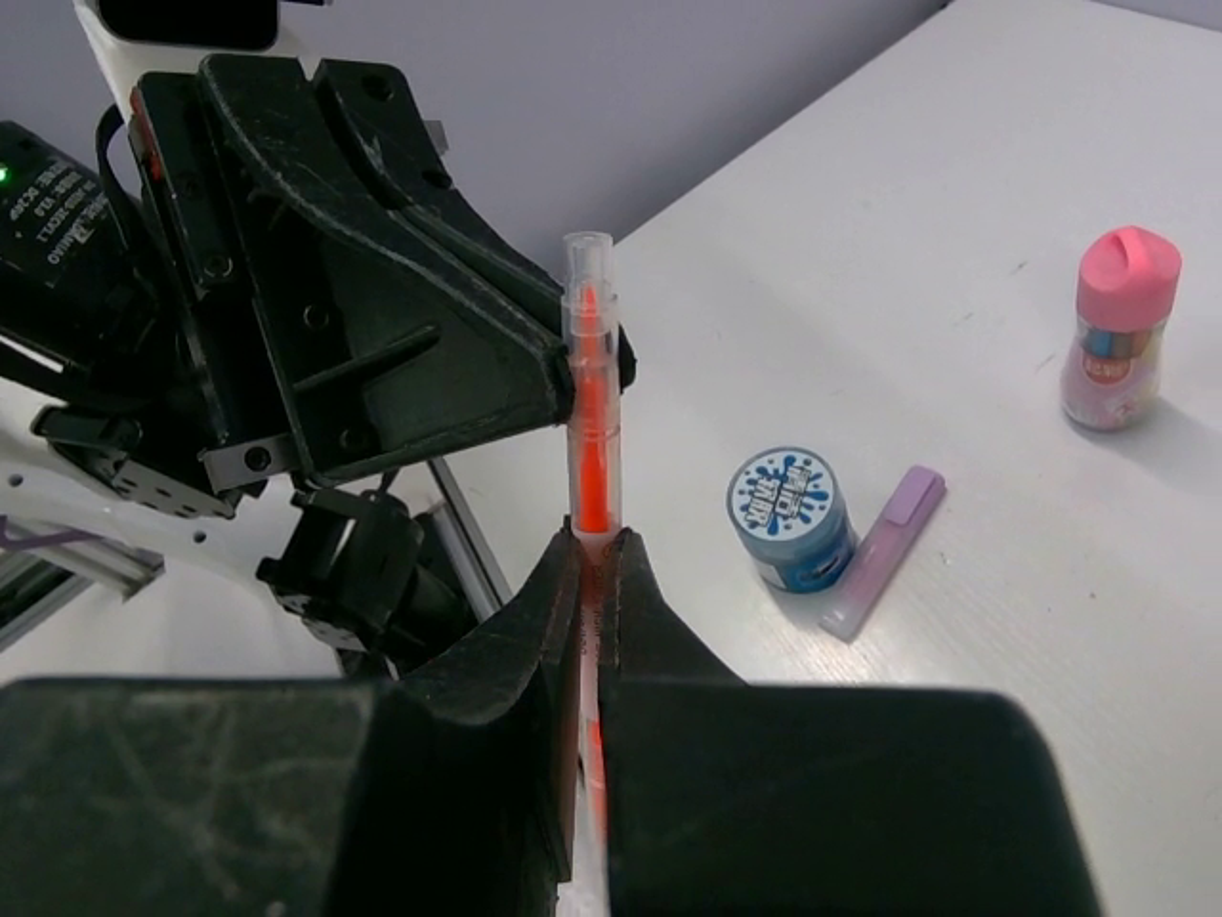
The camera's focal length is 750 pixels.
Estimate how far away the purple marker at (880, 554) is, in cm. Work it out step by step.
Real span ≈ 11.8 cm
Edges: (831, 633), (933, 470)
Span in pixels = √((933 − 831)² + (633 − 470)²) = 192 px
Depth = focal length × real span / span in pixels = 750 × 11.8 / 192 = 46.1 cm
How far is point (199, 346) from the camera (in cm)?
17.8
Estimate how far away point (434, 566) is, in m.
0.575
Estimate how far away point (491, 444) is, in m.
0.634
